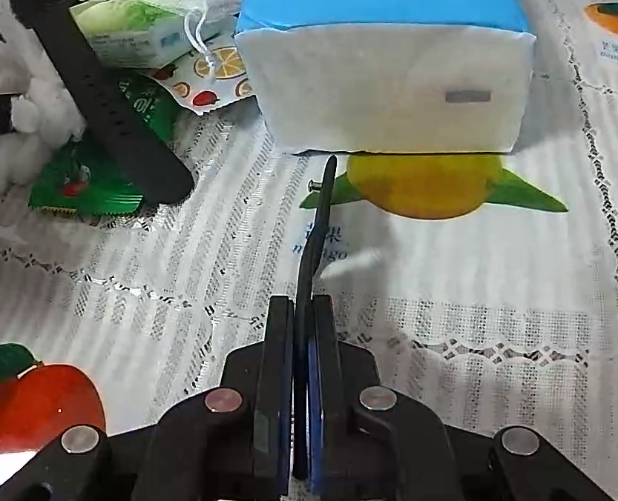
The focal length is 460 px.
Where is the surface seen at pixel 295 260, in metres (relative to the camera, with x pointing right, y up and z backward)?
(-0.004, -0.003, -0.141)

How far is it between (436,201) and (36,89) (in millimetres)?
162

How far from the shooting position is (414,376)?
11.9 cm

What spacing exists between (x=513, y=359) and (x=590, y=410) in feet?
0.09

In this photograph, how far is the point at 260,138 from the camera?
0.560ft

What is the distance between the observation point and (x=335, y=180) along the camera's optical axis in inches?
6.11

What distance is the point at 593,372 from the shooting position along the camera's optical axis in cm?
10.9

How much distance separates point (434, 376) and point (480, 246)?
44mm

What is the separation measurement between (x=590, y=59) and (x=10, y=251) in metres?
0.27

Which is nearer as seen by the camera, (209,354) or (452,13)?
(452,13)

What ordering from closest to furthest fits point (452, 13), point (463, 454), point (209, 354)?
point (463, 454), point (452, 13), point (209, 354)

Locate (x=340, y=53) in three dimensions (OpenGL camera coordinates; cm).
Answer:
(0.9, 5.6, -12.2)

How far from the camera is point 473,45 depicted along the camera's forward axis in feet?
0.37

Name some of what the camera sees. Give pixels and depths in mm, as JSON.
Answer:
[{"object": "thin black strap", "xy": [317, 238], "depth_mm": 138}]

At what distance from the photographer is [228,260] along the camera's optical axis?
0.14 meters

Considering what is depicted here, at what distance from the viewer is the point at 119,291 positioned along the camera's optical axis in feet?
0.47

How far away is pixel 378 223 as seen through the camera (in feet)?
0.47
